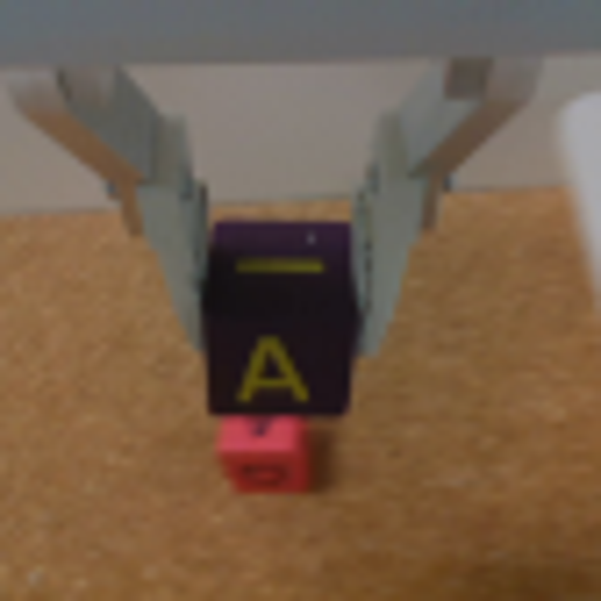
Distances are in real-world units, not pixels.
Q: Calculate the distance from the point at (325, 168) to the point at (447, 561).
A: Somewhere around 24.2 centimetres.
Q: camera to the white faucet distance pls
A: This image doesn't seem to have a white faucet in it.
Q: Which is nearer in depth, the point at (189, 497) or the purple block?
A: That would be the purple block.
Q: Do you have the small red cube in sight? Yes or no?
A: yes
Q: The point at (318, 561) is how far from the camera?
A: 32.3 centimetres or so.
